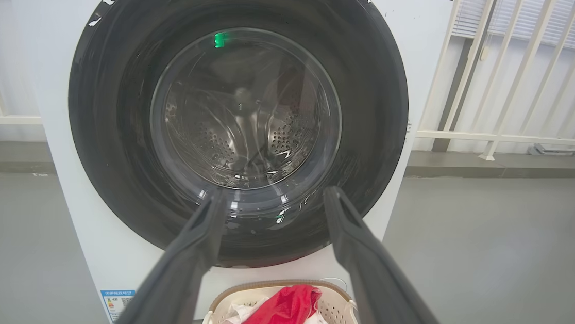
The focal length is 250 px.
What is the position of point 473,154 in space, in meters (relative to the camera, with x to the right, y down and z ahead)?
(1.131, -0.048, 1.540)

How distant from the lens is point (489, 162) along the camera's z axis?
1476 mm

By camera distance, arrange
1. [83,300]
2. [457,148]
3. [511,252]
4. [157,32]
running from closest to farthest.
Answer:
[157,32] < [83,300] < [511,252] < [457,148]

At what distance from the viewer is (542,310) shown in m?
0.77

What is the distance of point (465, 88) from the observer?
1362 millimetres

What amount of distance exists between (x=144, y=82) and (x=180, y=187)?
0.18 m

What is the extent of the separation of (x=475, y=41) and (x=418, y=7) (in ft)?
4.07

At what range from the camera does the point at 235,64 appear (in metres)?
0.38

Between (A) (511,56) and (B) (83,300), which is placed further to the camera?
(A) (511,56)

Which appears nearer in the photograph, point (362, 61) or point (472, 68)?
point (362, 61)

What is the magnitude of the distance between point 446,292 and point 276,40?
0.89 metres

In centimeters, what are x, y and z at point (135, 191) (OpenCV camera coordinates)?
(-25.0, 4.8, 39.6)

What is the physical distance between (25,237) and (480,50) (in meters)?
2.03

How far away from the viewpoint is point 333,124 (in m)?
0.43

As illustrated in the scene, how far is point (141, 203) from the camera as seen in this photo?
40.3cm

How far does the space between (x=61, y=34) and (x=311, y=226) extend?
1.557 feet

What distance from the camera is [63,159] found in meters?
0.36

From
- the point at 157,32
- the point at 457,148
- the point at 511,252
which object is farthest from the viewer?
the point at 457,148

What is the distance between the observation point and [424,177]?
155.3 centimetres

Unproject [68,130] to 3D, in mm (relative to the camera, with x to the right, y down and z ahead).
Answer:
(-327, -48, 350)

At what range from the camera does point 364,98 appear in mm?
394

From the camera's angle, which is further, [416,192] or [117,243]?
[416,192]

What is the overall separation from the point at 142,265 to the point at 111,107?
0.30 m
